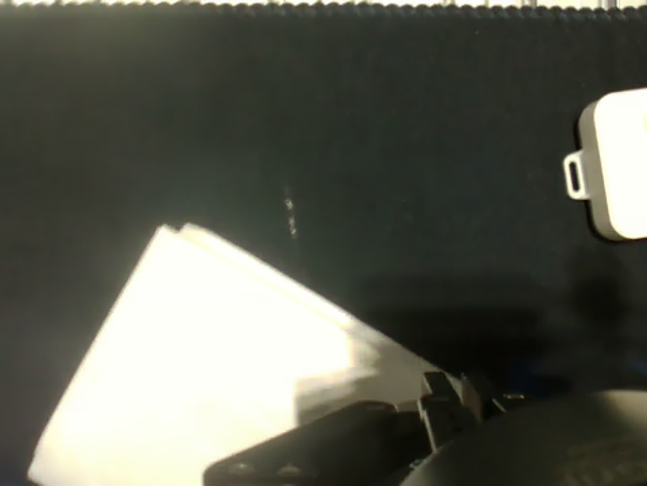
the point at (x=405, y=385) distance from viewpoint	28.7 cm
viewer distance to the point at (x=193, y=161)	31.9 cm
depth reading for the point at (x=131, y=181)	31.8 cm
the point at (x=595, y=143) z-depth	30.0 cm
